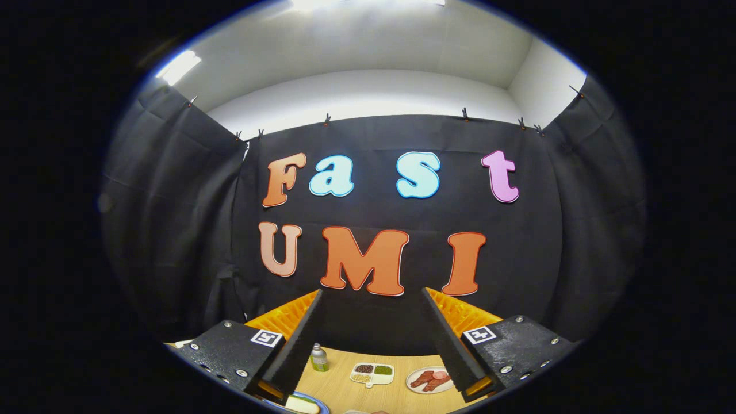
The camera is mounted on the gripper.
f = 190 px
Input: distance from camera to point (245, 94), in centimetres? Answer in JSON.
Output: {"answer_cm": 172.8}
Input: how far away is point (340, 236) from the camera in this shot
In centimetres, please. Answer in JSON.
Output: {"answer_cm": 76.7}
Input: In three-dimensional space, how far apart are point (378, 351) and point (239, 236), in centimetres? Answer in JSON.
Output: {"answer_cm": 104.2}
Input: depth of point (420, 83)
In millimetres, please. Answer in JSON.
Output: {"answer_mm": 1307}
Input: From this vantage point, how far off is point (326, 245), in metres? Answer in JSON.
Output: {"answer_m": 0.776}
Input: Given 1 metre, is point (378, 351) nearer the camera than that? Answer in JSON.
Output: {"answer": true}
